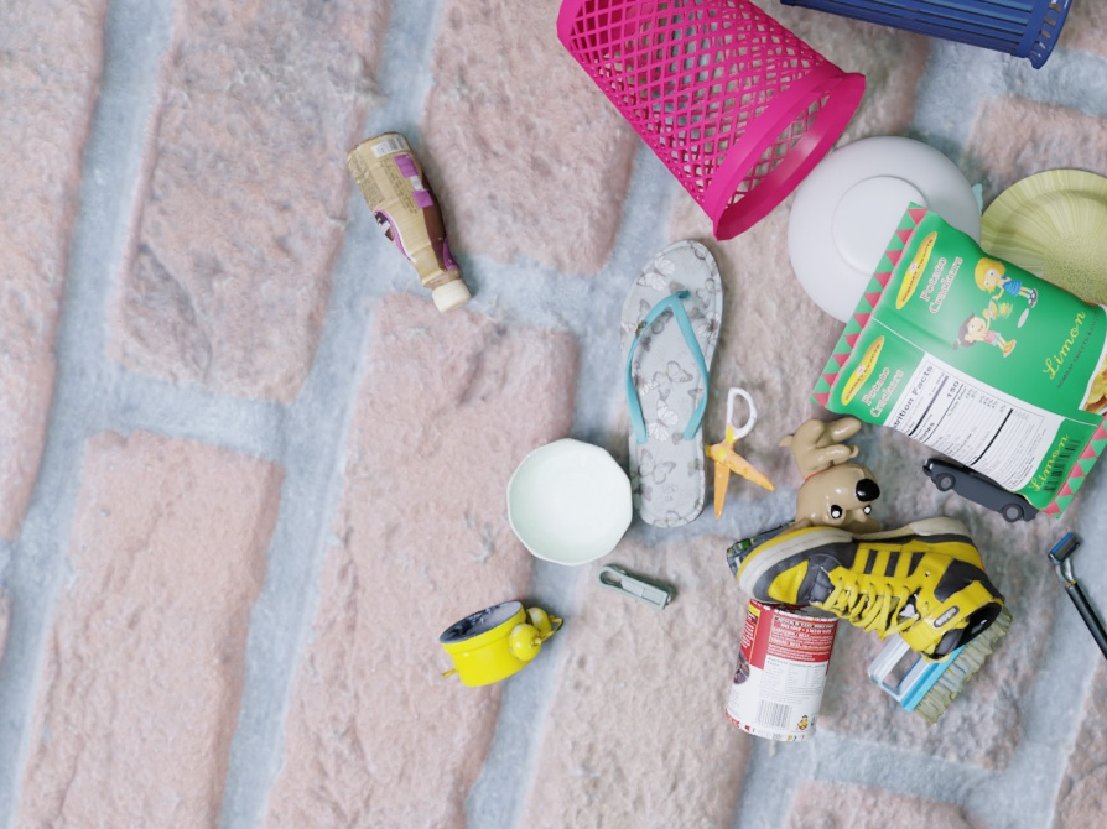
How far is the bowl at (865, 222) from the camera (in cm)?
102.3
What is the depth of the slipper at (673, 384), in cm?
104.8
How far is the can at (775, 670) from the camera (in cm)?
106.1
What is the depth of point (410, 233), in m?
1.021
